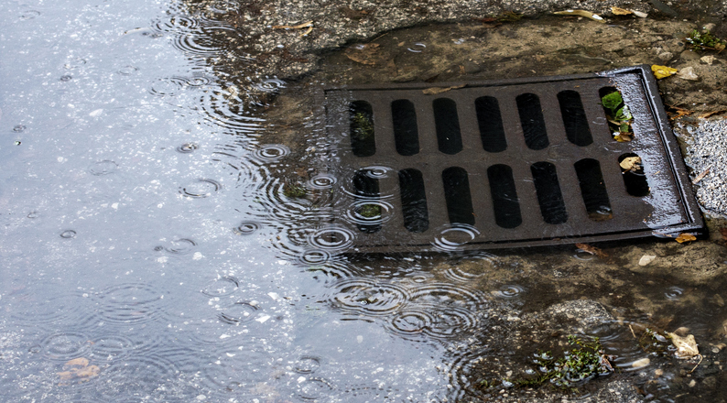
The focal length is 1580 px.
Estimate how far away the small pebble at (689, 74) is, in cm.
210.3
